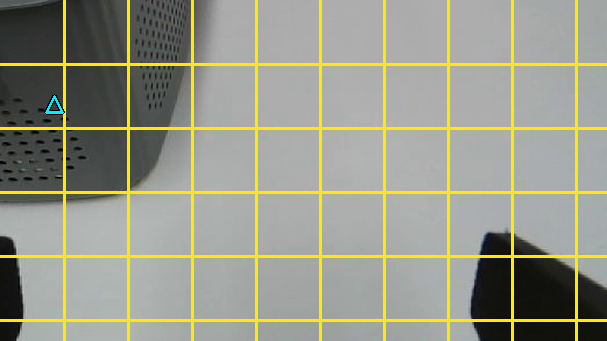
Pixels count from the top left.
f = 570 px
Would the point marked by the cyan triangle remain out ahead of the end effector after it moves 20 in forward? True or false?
False.
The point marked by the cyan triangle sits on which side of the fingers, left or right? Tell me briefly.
For the point marked by the cyan triangle, it's left.
